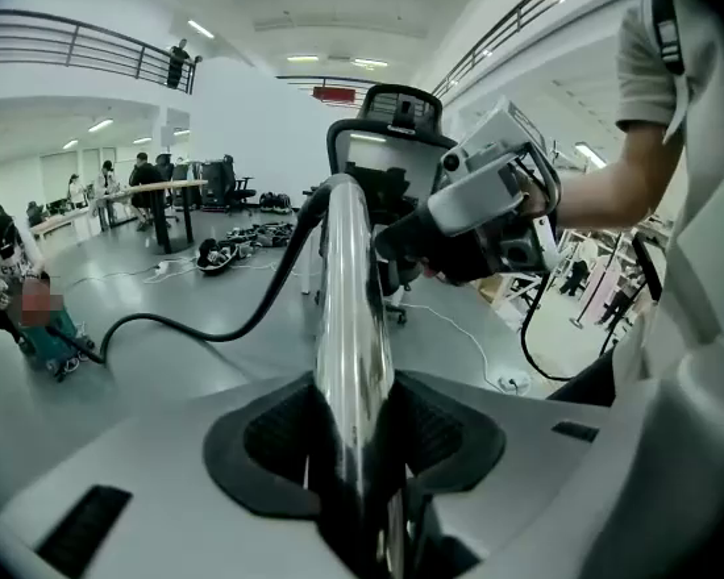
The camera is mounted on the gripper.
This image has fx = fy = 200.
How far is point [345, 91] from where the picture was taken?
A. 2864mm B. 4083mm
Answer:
B
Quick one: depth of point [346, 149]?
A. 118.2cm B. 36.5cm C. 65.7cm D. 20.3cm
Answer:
C
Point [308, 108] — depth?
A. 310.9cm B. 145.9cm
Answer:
A
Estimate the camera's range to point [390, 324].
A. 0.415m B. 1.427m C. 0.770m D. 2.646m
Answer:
B
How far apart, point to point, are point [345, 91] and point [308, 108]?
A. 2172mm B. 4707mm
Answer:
A
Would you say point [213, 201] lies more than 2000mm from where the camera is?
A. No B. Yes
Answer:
B
